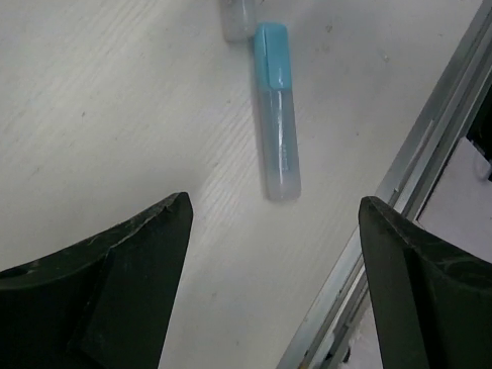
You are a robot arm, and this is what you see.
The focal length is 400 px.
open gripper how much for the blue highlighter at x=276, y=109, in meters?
Somewhere near 0.025 meters.
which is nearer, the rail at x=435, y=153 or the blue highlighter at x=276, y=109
the blue highlighter
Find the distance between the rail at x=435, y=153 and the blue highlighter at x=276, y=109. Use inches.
About 6.2 inches, straight-line.
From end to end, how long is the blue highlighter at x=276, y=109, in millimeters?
121 millimeters, roughly.
